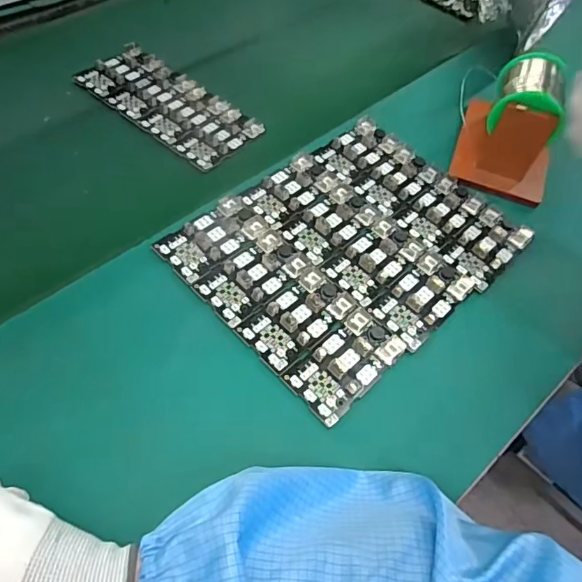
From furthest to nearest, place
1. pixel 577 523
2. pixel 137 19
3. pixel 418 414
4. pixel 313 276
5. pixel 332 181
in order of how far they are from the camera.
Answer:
1. pixel 577 523
2. pixel 137 19
3. pixel 332 181
4. pixel 313 276
5. pixel 418 414

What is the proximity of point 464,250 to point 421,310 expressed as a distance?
0.084 m

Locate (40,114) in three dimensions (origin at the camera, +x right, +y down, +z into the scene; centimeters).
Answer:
(-29.0, -20.5, 57.8)

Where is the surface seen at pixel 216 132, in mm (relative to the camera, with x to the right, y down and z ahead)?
(-84, -179, 563)

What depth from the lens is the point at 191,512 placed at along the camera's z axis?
0.298m

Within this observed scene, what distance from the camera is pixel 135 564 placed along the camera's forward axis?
27.8 centimetres

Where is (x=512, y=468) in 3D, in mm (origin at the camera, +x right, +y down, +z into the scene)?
(488, 391, 1098)

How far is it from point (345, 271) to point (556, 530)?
93.6 centimetres

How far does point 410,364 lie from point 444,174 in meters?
0.228

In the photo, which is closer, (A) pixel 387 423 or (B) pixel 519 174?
(A) pixel 387 423

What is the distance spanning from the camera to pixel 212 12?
0.710m

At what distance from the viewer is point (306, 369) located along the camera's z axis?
408mm

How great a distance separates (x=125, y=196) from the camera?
1.677 ft

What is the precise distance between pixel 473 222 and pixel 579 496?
0.630 m

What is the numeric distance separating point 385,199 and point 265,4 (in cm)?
41.8

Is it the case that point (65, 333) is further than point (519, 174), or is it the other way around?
point (519, 174)

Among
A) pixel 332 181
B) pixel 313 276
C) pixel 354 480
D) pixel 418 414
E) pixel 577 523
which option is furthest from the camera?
pixel 577 523

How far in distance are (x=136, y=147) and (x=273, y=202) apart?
17.4 cm

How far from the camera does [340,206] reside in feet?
1.644

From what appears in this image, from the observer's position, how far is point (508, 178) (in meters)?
0.530

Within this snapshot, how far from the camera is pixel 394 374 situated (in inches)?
16.34

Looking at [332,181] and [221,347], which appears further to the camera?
[332,181]

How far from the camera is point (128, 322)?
41.8 centimetres
